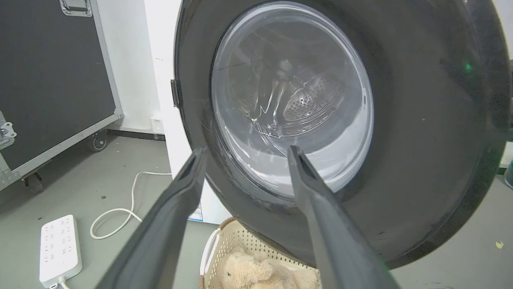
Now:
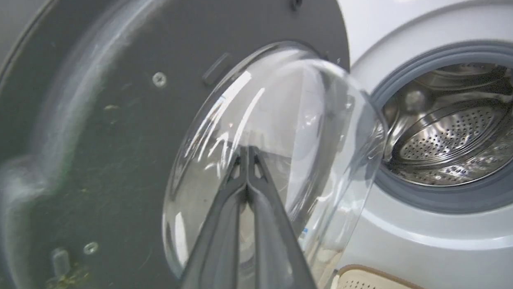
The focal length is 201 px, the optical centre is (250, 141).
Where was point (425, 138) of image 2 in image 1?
[298, 101]
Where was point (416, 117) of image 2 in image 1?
[287, 83]
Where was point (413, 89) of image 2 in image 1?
[282, 58]
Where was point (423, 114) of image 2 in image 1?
[293, 80]
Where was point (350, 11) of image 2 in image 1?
out of view
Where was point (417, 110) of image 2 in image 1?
[288, 75]
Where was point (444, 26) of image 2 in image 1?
out of view
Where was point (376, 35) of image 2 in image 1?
out of view
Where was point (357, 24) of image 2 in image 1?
out of view
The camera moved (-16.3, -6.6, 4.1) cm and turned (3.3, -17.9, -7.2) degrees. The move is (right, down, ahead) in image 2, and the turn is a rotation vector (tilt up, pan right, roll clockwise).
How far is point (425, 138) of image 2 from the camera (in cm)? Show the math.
Same point in image 1: (298, 101)
Lens distortion: too large to triangulate
Estimated depth ≈ 66.5 cm
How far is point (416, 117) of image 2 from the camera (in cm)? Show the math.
Same point in image 1: (287, 83)
Lens distortion: too large to triangulate
Estimated depth ≈ 66.8 cm
